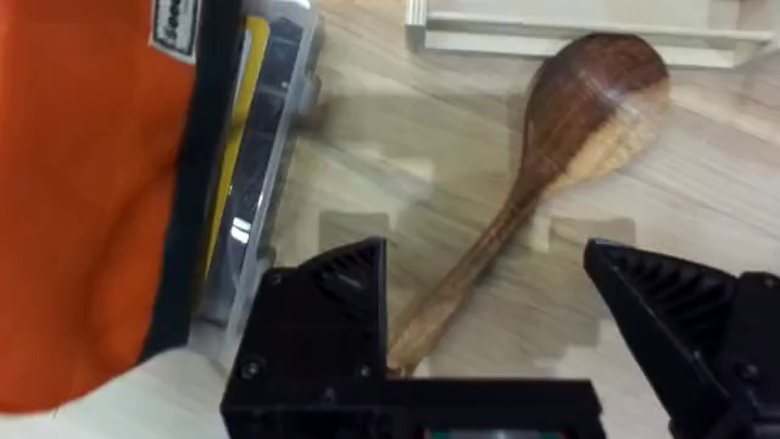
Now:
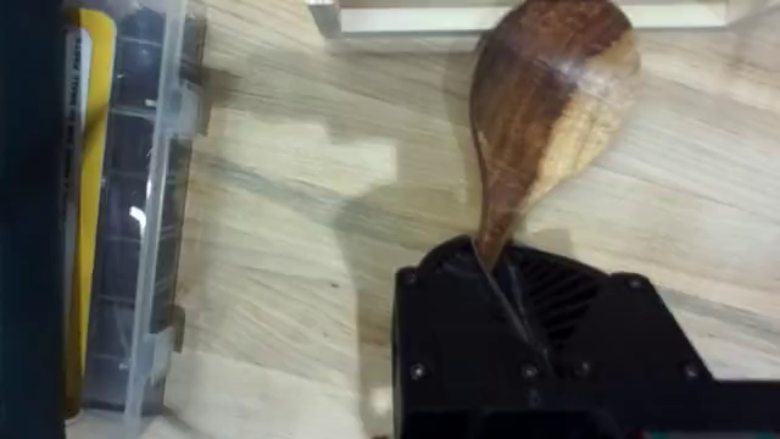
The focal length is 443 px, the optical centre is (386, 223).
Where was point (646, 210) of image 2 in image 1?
[656, 212]
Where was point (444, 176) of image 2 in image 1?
[491, 167]
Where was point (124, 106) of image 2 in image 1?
[266, 86]
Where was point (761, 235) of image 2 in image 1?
[755, 244]
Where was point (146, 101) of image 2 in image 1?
[282, 83]
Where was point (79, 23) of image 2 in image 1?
[245, 26]
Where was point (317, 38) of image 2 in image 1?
[404, 51]
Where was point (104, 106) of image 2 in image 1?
[252, 84]
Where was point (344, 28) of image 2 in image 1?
[426, 45]
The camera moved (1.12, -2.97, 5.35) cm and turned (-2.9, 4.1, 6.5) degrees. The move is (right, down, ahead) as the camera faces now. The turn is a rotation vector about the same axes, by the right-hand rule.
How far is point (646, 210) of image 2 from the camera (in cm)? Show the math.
In image 1: (656, 212)
Lens distortion: small
With the camera's turn undone = (656, 212) rotated by (2.9, -4.1, -6.5) degrees = (611, 163)
Parallax in y = 163 - 210 = -47 px
Pixels from centre = 163 - 223 = -60 px
Depth = (focal length * move down - pixels from centre * move ahead) / parallax = (443 * (-2.97) - (-60) * 5.35) / (-47) = (-1315.71 - (-321)) / (-47) = -994.71 / (-47) = 21.2 cm
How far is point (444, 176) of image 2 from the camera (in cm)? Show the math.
In image 1: (491, 167)
Lens distortion: small
With the camera's turn undone = (491, 167) rotated by (2.9, -4.1, -6.5) degrees = (451, 135)
Parallax in y = 135 - 176 = -41 px
Pixels from centre = 135 - 223 = -88 px
Depth = (focal length * move down - pixels from centre * move ahead) / parallax = (443 * (-2.97) - (-88) * 5.35) / (-41) = (-1315.71 - (-470.8)) / (-41) = -844.91 / (-41) = 20.6 cm
